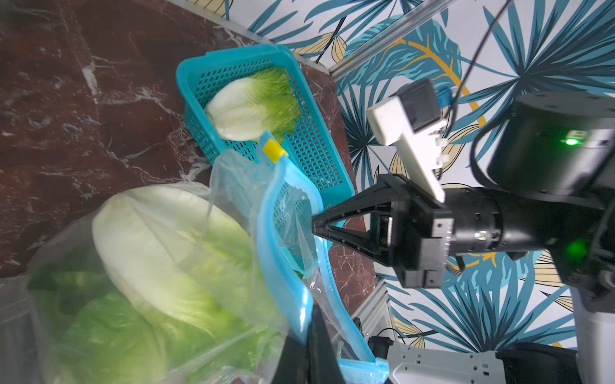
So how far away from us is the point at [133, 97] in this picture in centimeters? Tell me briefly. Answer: Somewhere near 31.7 centimeters.
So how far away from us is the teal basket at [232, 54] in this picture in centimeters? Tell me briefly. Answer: Somewhere near 32.9 centimeters.
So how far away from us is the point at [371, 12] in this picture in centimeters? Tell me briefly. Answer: Somewhere near 58.8 centimeters.
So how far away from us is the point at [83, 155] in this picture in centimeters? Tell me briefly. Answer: Somewhere near 26.8 centimeters.
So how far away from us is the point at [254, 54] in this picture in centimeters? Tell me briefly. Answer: Somewhere near 36.4 centimeters.
